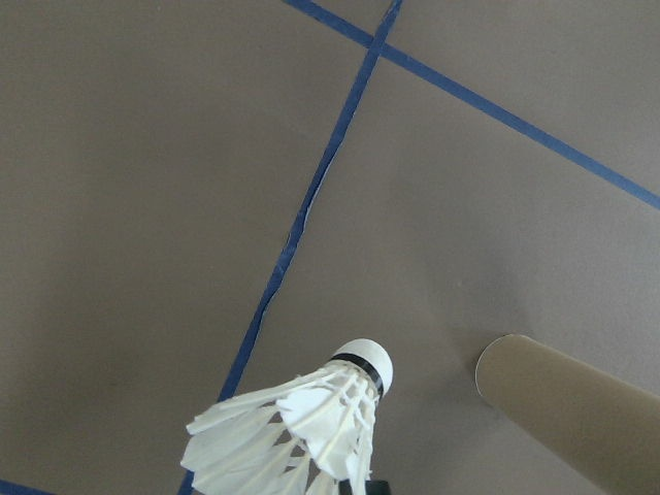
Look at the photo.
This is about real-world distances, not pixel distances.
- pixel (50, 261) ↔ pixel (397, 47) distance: 28.8 cm
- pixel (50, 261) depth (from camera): 32.9 cm
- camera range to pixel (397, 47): 35.8 cm
